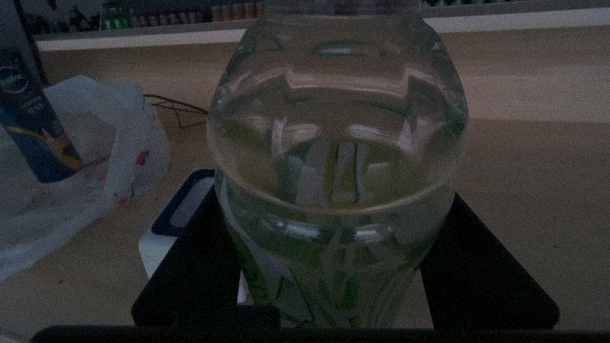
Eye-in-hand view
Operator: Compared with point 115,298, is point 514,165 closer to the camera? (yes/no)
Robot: No
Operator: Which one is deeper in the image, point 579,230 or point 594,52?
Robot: Point 594,52
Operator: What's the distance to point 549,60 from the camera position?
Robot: 434 millimetres
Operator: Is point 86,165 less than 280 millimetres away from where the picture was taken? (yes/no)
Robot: No
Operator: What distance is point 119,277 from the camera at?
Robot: 305 millimetres
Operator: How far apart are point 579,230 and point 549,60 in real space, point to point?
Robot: 269 millimetres
